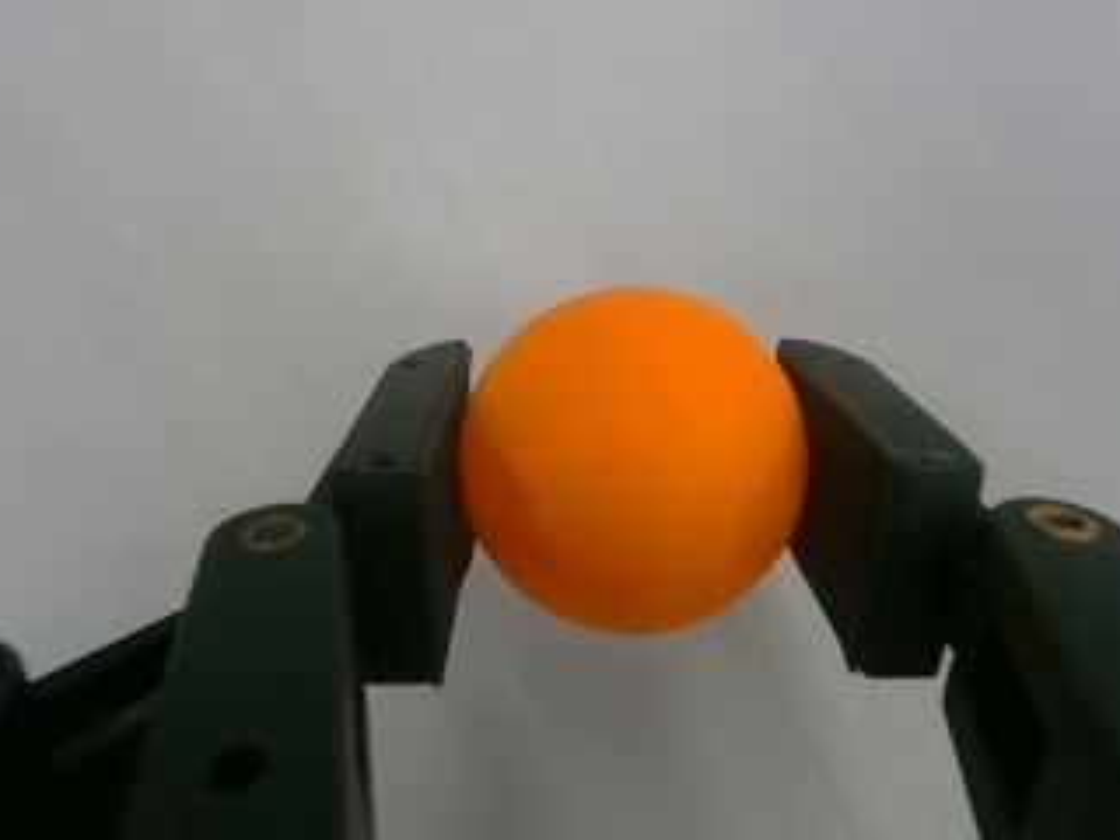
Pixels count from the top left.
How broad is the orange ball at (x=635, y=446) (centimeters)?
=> 4
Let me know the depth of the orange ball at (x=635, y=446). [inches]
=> 3
